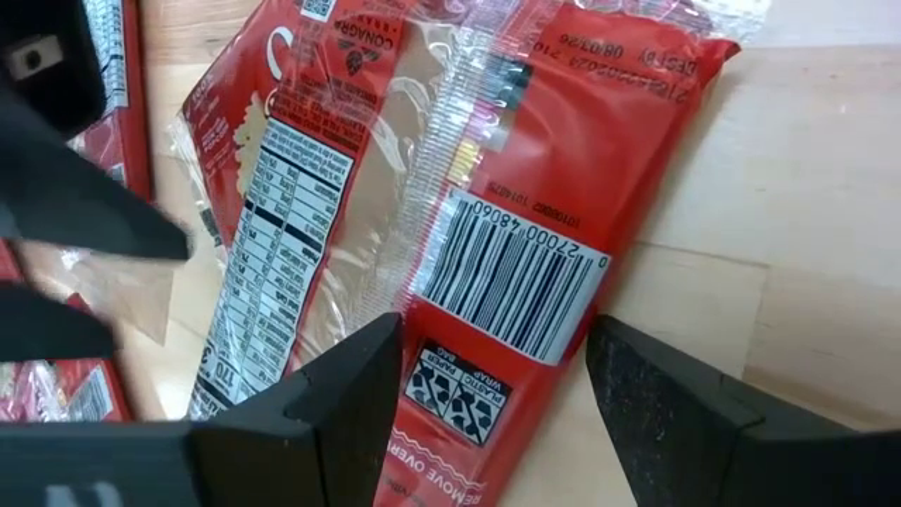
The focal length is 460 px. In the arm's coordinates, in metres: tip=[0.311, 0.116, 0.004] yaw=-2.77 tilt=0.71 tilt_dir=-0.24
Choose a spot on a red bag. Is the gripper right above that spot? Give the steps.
Red bag: at (524, 240)
Going straight down, the gripper lands at: (496, 332)
Error right in the image: about 0.012 m
Error up in the image: about 0.021 m
Image right, in the arm's axes = (cos(yaw), sin(yaw)) = (cos(-2.77), sin(-2.77)) = (-0.932, -0.363)
Image up, in the arm's axes = (-sin(yaw), cos(yaw)) = (0.363, -0.932)
Move = error right * image right + error up * image up = 0.012 * (-0.932, -0.363) + 0.021 * (0.363, -0.932) = (-0.004, -0.024) m
Goal = tip + move = (0.311, 0.116) + (-0.004, -0.024) = (0.307, 0.092) m
Distance to move = sqrt((-0.004)^2 + (-0.024)^2) = 0.024 m
Lined up (within 0.02 m)? 0.024 >= 0.02, so no
